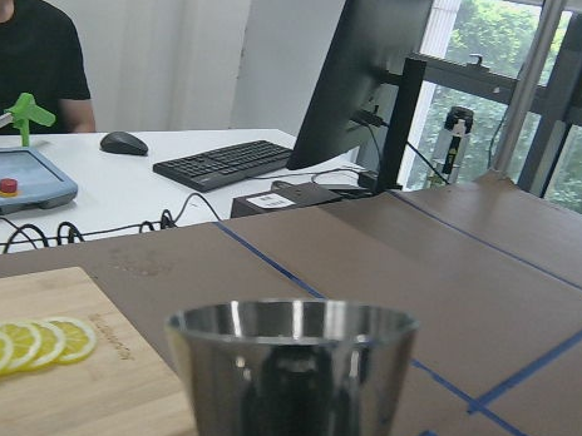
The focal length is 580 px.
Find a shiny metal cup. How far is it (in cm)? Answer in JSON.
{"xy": [292, 382], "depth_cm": 9.6}
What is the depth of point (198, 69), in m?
2.512
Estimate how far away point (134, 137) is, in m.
1.351
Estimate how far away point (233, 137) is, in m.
1.612
